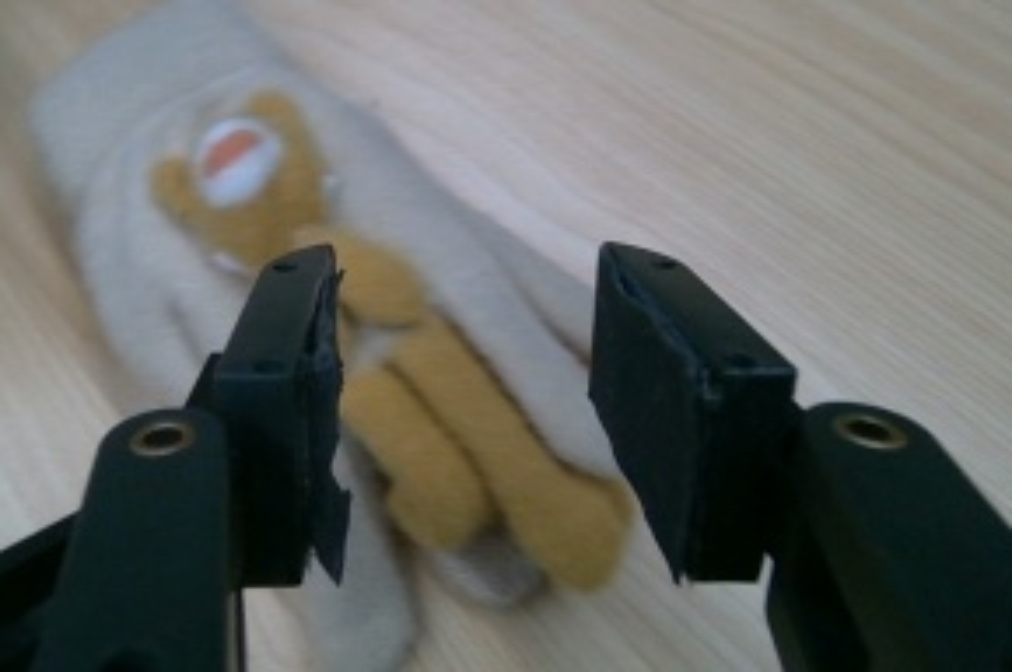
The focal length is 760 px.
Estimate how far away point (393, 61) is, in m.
0.26
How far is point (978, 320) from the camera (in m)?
0.20
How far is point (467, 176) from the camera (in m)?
0.23
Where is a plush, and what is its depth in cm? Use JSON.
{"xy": [218, 166], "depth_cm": 17.2}
